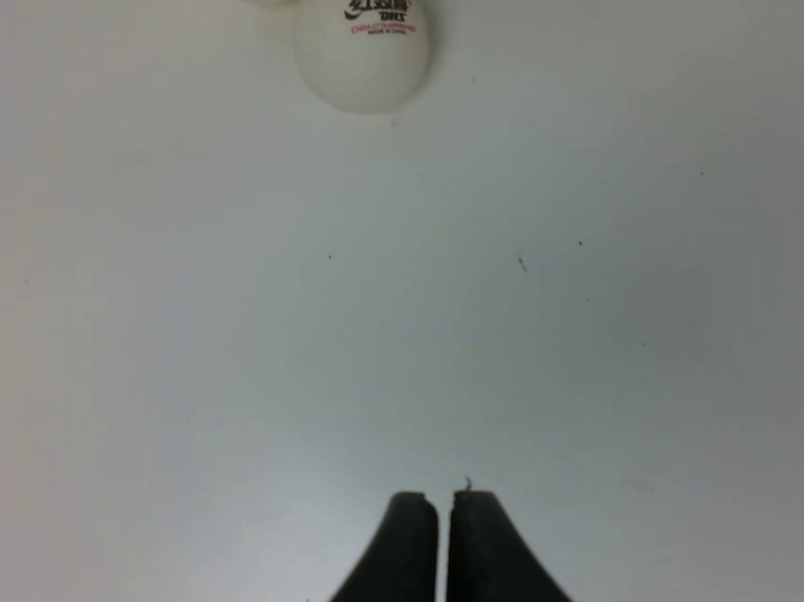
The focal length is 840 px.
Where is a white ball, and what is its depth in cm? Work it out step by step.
Location: (359, 35)
Edges: (295, 56), (428, 56)
Span in the image = 428 − 295 = 133 px
Actual span ≈ 3.7 cm
Depth = focal length × actual span ÷ span in the image = 840 × 3.7 ÷ 133 = 23.4 cm
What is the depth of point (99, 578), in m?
0.259
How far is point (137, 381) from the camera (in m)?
0.263
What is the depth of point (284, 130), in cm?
26.6
